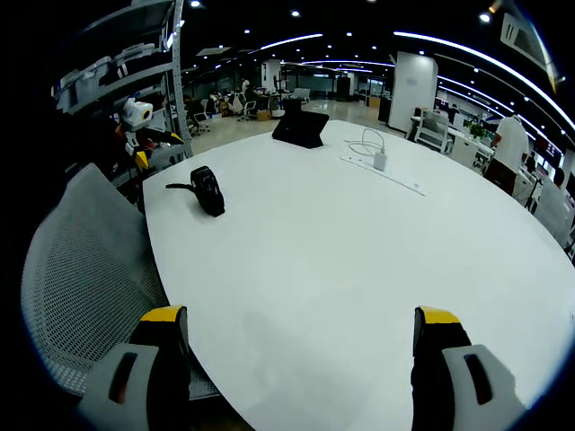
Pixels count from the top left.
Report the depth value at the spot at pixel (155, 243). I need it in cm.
30.6 centimetres
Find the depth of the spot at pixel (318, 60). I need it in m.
4.939 metres
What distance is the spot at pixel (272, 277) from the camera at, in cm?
26.2 centimetres
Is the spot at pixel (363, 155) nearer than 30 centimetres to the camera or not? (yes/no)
no
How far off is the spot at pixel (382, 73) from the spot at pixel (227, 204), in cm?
696.5 centimetres
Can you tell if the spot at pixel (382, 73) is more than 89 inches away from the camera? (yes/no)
yes
